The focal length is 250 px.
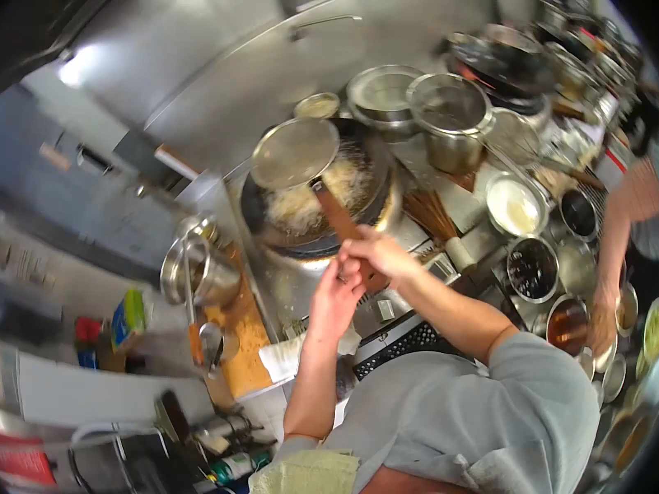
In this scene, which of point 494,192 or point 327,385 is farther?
point 494,192

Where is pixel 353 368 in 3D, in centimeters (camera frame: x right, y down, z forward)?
(13.9, 66.0, 125.7)

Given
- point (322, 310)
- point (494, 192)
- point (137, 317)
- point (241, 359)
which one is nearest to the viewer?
point (322, 310)

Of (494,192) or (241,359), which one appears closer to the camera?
(494,192)

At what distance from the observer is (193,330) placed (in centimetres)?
52.7

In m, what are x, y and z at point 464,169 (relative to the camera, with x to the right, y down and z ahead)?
(0.407, -0.231, 0.657)

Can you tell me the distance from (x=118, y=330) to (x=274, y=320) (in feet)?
4.521

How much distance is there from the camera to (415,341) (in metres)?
1.204

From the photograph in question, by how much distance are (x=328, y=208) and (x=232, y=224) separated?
594mm

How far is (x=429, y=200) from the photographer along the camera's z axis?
65.1 cm

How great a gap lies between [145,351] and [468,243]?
1.966m

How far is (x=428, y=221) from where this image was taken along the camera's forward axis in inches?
26.52

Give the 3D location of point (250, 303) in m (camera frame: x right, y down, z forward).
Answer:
(-0.252, 0.182, 0.765)

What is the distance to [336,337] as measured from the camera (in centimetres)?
38.6

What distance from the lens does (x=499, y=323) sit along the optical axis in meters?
0.317

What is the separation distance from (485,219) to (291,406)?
2.217 ft

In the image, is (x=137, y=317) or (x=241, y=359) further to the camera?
(x=137, y=317)

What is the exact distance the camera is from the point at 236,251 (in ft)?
2.775

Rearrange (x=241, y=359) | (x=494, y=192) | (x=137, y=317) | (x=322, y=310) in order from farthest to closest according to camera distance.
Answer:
(x=137, y=317) > (x=241, y=359) > (x=494, y=192) > (x=322, y=310)

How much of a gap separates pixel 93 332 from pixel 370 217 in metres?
2.164

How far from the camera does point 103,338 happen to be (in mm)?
1256

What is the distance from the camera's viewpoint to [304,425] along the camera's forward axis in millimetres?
349

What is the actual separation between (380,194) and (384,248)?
363 mm
